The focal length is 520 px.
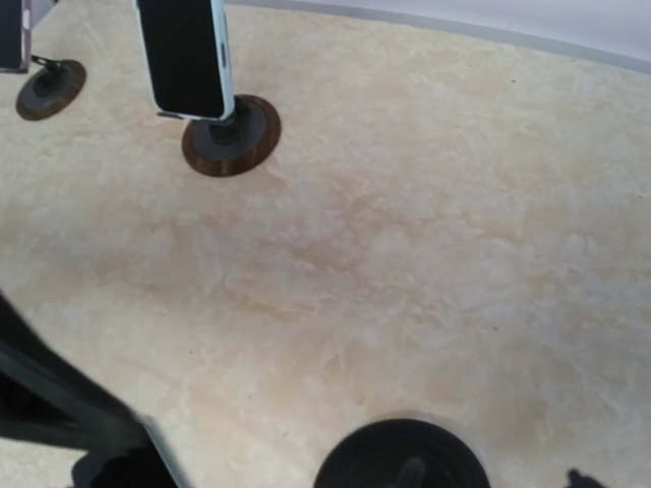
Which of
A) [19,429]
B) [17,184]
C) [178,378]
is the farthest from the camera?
[17,184]

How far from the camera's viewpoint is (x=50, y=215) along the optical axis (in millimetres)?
464

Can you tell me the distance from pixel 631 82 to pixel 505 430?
0.34m

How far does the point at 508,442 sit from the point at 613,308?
12.3 cm

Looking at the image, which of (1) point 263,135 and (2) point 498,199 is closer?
(2) point 498,199

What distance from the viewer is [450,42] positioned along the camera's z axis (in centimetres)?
48.3

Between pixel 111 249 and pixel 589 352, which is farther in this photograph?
pixel 111 249

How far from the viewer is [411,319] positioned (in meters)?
0.36

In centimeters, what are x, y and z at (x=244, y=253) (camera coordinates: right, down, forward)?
(-6.0, 0.7, 40.7)

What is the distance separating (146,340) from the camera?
1.265 ft

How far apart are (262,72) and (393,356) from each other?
312mm

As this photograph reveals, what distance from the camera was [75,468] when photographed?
334 mm

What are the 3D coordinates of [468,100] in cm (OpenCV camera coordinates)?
(13.2, -12.9, 44.5)

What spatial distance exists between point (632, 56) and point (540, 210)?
0.762ft

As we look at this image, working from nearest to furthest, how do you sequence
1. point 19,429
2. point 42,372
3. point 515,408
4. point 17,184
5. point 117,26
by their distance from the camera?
point 42,372, point 19,429, point 515,408, point 17,184, point 117,26

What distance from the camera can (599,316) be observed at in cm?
33.7

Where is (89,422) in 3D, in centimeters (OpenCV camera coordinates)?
(-6.5, 5.0, 13.5)

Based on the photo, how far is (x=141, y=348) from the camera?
0.38 metres

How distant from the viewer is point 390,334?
35.7 centimetres

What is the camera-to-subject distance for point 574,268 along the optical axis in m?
0.36

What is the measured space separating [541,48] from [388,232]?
25.7 centimetres

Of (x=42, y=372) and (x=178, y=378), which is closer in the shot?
(x=42, y=372)

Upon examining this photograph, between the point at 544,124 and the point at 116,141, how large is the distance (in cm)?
40.4
